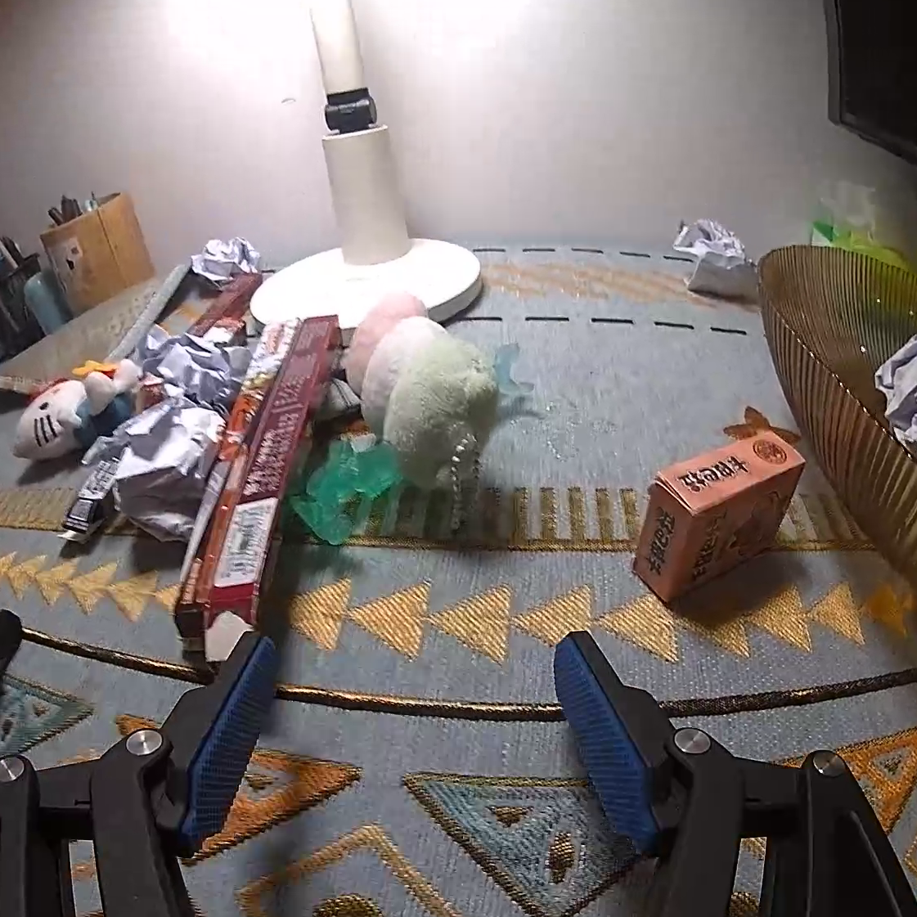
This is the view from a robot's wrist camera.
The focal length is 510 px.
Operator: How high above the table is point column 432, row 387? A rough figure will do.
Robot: 5 centimeters
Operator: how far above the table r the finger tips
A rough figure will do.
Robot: 2 centimeters
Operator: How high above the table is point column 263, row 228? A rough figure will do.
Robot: 4 centimeters
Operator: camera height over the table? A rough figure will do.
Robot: 14 centimeters
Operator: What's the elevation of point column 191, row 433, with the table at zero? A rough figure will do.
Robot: 4 centimeters
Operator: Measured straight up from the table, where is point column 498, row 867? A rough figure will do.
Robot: 0 centimeters
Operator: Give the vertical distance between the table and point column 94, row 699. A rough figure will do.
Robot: 0 centimeters
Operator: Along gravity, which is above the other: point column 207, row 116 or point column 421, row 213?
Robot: point column 207, row 116
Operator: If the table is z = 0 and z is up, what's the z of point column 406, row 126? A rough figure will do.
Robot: 11 centimeters
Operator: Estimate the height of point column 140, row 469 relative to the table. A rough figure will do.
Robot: 4 centimeters
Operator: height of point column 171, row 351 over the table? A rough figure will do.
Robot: 5 centimeters
